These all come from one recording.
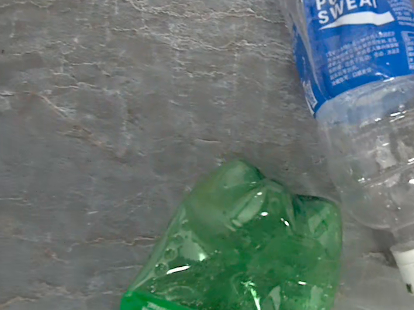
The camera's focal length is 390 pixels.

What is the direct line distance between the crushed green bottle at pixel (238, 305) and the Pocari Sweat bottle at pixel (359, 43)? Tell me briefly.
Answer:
Approximately 12.0 cm.
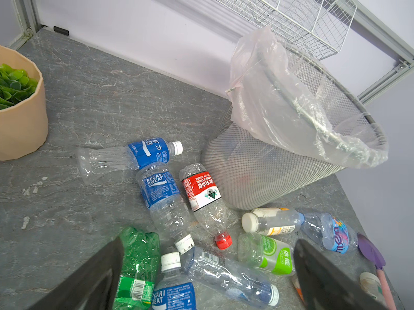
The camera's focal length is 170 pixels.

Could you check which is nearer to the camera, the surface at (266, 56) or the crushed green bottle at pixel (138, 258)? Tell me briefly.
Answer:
The surface at (266, 56), it seems.
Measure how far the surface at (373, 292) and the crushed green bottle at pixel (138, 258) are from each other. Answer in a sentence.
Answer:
It's about 61.0 cm.
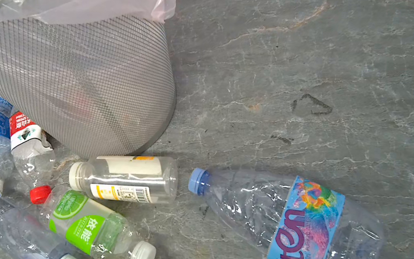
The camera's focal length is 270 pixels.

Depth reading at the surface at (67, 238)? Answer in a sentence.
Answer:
The surface at (67, 238) sits about 30.5 cm away.
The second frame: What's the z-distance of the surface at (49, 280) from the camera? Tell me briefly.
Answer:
24.3 cm from the camera.
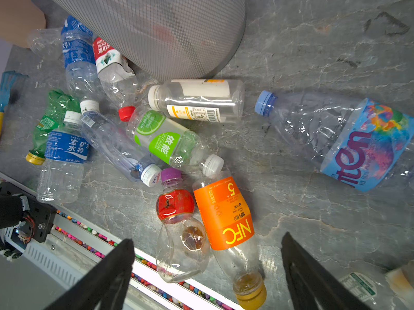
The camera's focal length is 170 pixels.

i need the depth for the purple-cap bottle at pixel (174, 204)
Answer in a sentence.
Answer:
I'd estimate 24.6 cm.
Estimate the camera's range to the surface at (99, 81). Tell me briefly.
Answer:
Somewhere near 34.7 cm.
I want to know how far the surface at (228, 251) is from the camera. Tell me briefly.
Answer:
About 21.7 cm.
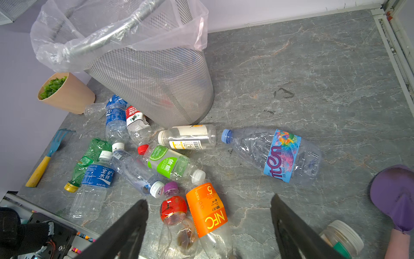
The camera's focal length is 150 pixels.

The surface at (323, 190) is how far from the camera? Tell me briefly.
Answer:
Roughly 27.9 cm from the viewpoint.
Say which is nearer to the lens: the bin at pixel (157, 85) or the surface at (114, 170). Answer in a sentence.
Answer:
The bin at pixel (157, 85) is closest.
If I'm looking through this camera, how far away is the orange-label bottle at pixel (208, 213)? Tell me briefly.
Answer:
Maybe 27.0 cm.
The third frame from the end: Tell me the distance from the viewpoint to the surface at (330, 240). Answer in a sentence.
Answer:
I'd say 29.0 cm.
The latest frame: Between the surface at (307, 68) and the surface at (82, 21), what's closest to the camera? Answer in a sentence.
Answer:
I'd say the surface at (82, 21).
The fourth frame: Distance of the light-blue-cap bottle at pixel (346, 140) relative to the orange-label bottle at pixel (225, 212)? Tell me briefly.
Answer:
roughly 15.9 cm
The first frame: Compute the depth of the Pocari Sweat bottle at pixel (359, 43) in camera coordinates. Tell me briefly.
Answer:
16.4 cm.
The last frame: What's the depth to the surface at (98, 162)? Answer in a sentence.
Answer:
That's 41.9 cm.
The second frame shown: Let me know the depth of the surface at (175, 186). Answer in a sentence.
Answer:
It's roughly 33.8 cm from the lens.
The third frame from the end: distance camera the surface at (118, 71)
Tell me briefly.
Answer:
Looks like 27.7 cm.
